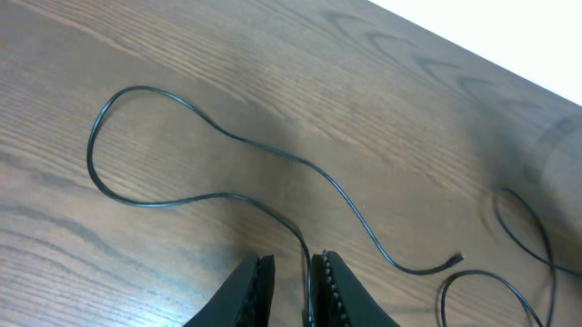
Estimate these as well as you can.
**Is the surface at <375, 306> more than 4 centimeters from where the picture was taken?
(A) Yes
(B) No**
(A)

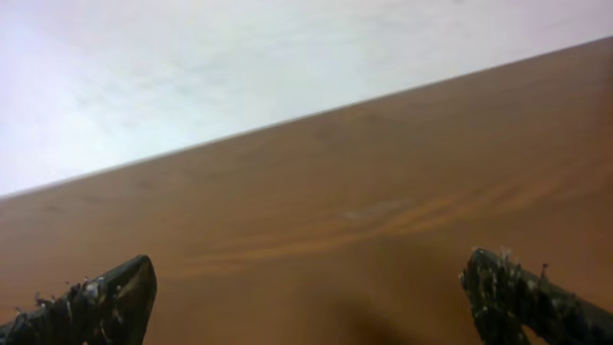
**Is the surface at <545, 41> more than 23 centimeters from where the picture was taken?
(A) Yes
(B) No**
(A)

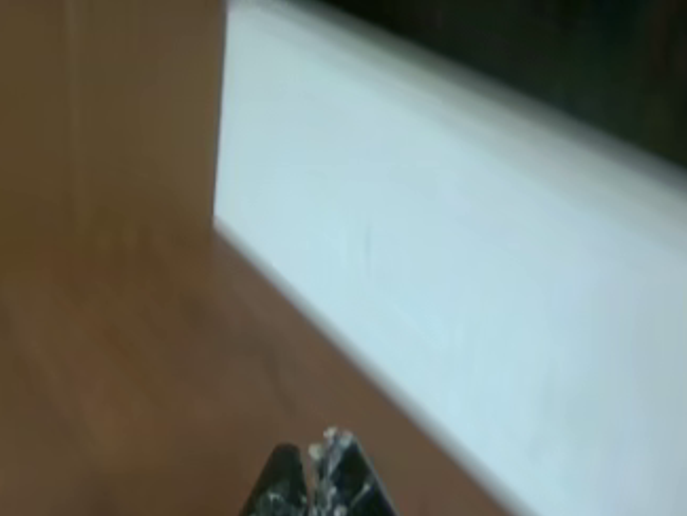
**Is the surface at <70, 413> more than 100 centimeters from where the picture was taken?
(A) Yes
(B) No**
(B)

